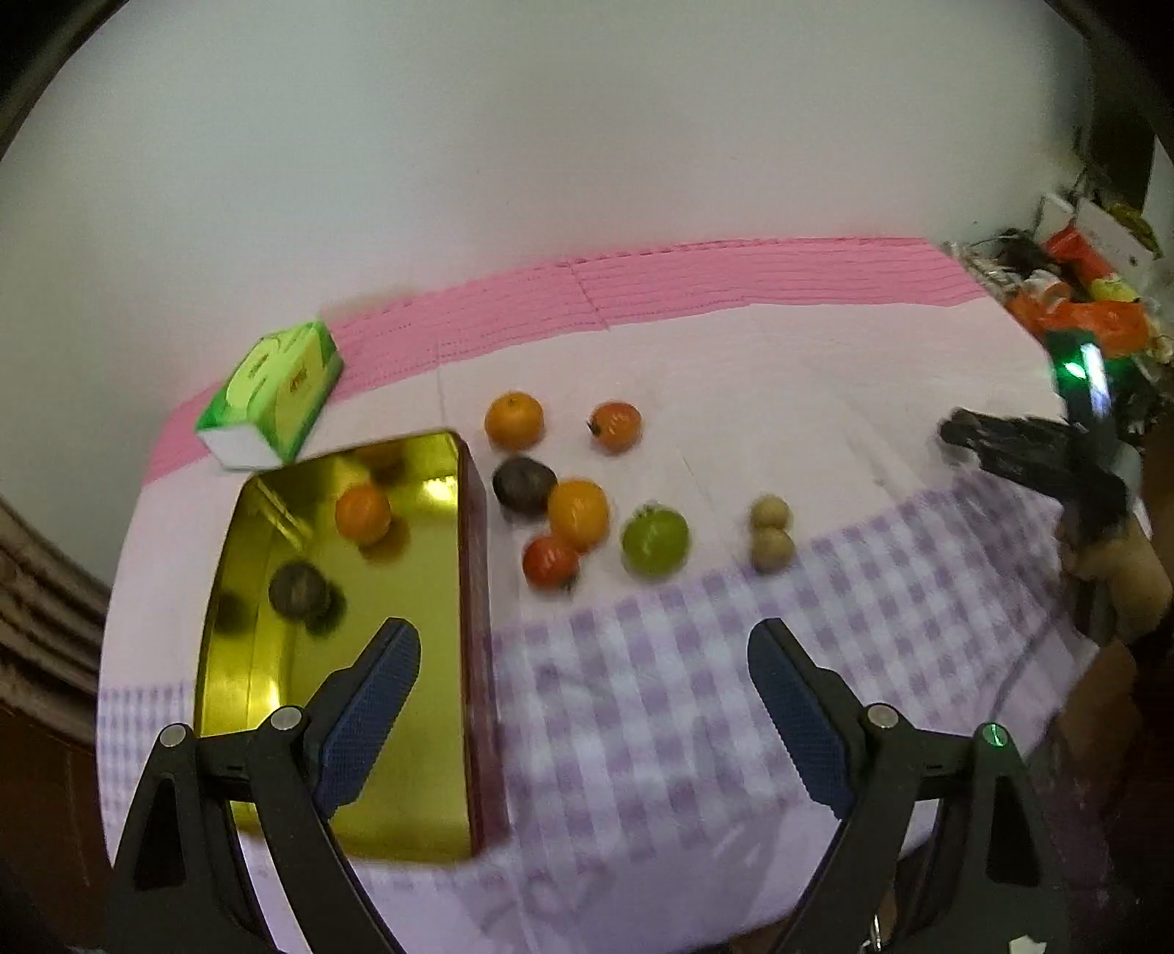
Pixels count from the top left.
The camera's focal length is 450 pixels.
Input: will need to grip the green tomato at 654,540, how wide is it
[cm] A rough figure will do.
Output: 4 centimeters
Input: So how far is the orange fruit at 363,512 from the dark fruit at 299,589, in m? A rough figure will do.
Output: 0.06 meters
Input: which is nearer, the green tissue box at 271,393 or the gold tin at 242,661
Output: the gold tin
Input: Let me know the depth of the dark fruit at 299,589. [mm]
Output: 233 millimeters
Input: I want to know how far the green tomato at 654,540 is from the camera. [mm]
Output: 230 millimeters
